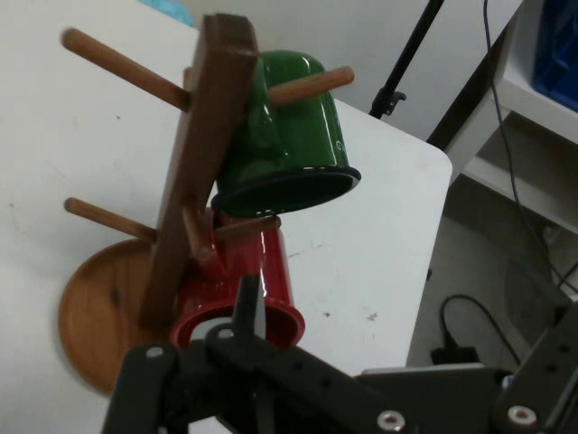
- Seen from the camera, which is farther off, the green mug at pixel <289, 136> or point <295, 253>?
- Of the pair the green mug at pixel <289, 136> and point <295, 253>, the one farther out is point <295, 253>.
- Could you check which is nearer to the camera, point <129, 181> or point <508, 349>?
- In the comparison between point <129, 181> and point <508, 349>, the closer to the camera is point <129, 181>.
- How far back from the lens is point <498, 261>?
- Point <498, 261> is at a depth of 137.9 centimetres.
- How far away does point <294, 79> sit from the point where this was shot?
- The distance between the lens and point <294, 79> is 30.0 centimetres.
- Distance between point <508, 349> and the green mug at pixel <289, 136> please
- As the crow flies, point <508, 349> to the green mug at pixel <289, 136> is 112.2 centimetres.
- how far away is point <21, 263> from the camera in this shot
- Judging by eye, point <21, 263> is 47.0 centimetres from the camera.
